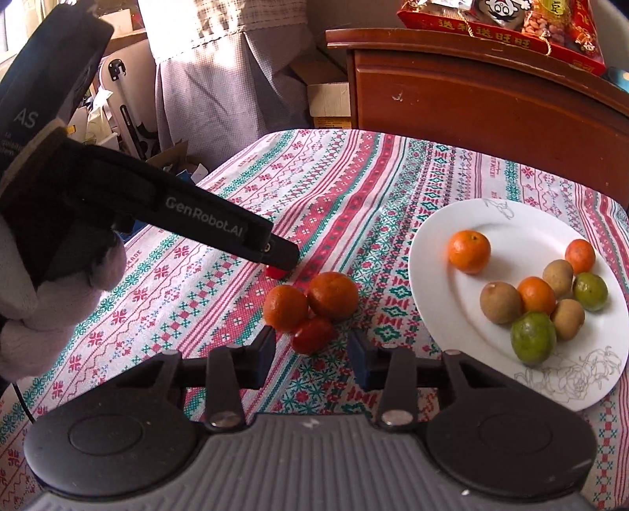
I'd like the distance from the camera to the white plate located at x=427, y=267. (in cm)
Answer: The estimated depth of the white plate located at x=427, y=267 from the camera is 19.2cm.
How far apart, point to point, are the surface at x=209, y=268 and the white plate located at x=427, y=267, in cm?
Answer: The estimated distance from the white plate located at x=427, y=267 to the surface at x=209, y=268 is 16.9cm.
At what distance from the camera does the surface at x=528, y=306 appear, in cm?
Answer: The range from the camera to the surface at x=528, y=306 is 14.4cm.
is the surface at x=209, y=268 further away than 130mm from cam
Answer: Yes.
